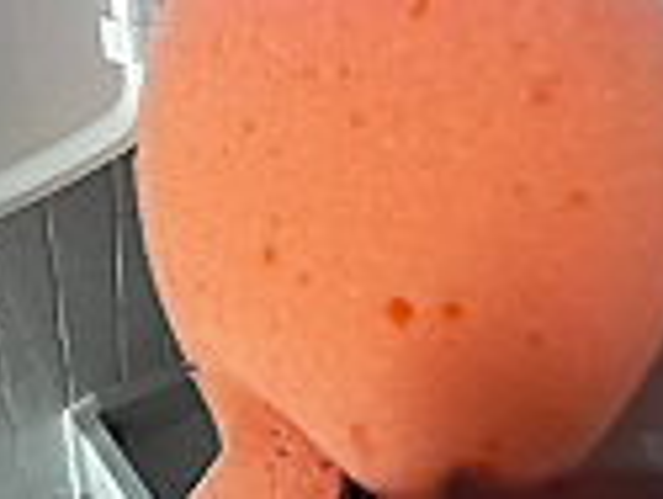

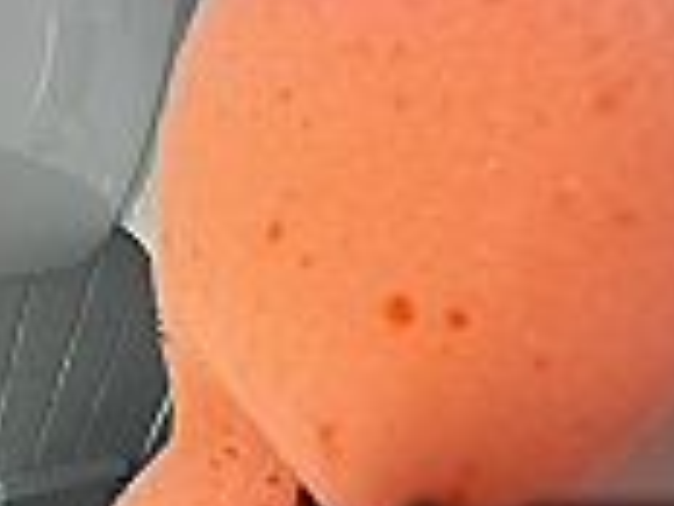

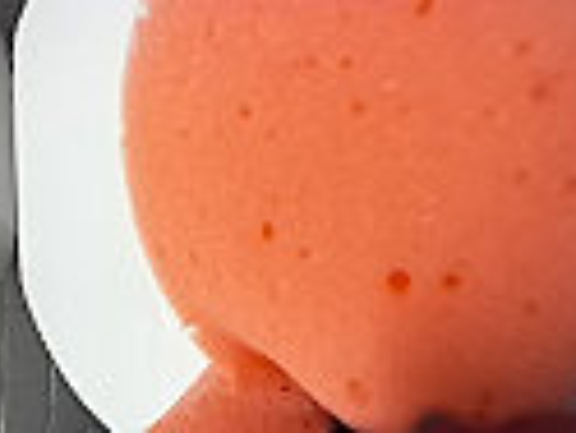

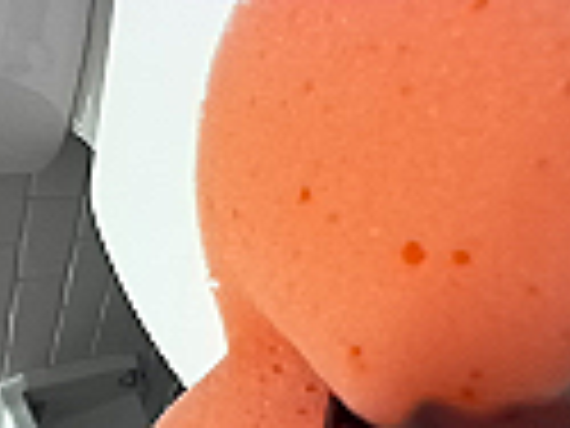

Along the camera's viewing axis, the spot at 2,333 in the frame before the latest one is 73.2 cm out.
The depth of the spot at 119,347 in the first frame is 71.8 cm.
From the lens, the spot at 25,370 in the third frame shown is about 77.9 cm away.
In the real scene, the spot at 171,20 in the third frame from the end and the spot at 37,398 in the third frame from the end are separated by 60.9 cm, point to point.
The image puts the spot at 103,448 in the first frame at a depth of 66.2 cm.
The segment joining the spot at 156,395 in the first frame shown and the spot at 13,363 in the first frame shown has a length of 24.3 cm.
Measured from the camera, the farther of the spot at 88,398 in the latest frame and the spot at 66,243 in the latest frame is the spot at 88,398 in the latest frame.
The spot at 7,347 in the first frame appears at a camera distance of 58.2 cm.
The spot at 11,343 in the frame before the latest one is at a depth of 74.8 cm.
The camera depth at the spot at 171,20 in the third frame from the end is 35.3 cm.
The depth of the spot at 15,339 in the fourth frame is 73.8 cm.
